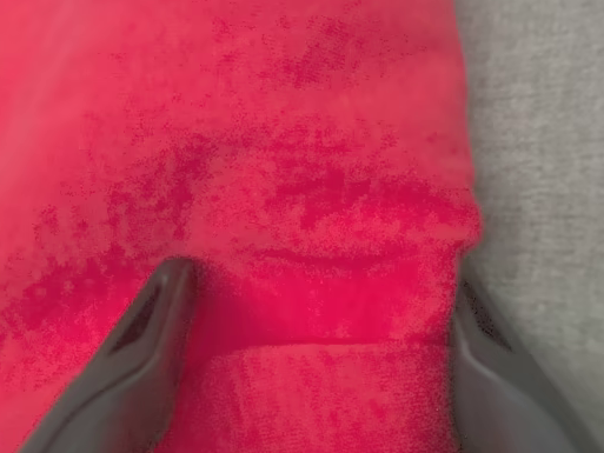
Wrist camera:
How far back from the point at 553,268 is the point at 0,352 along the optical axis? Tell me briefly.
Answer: 31 millimetres more distance.
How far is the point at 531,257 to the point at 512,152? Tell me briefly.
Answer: Just about 16 millimetres.
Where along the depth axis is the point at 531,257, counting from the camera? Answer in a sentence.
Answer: The point at 531,257 sits about 82 millimetres away.
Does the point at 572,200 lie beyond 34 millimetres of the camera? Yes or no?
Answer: Yes
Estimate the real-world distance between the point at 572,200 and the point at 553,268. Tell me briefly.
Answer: approx 10 millimetres
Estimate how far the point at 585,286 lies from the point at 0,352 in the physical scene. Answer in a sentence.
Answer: It's about 102 millimetres.
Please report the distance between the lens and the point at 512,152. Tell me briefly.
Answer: 87 millimetres from the camera.
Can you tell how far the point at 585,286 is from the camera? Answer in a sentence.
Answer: That's 75 millimetres.
